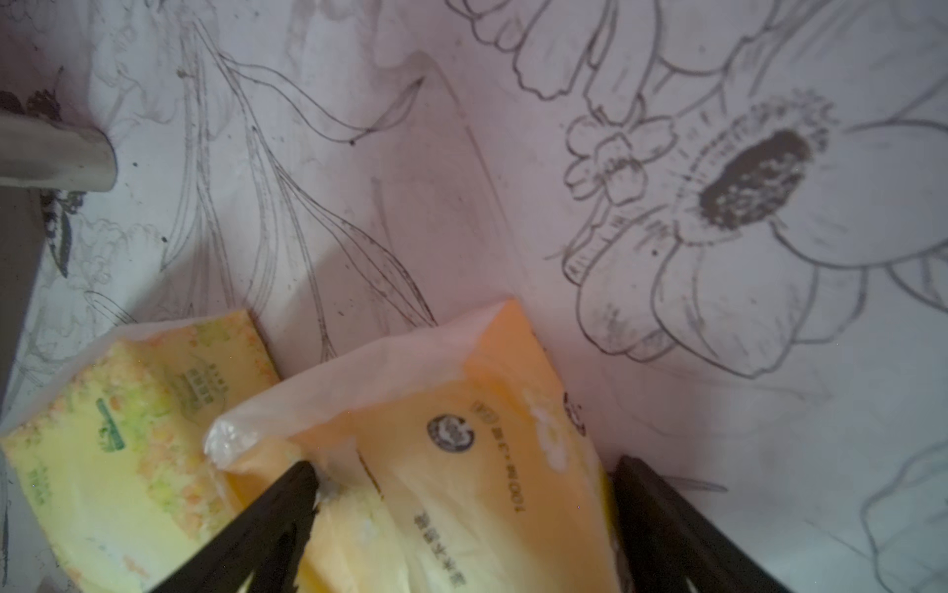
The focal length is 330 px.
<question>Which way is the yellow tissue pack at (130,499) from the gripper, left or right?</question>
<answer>The answer is left.</answer>
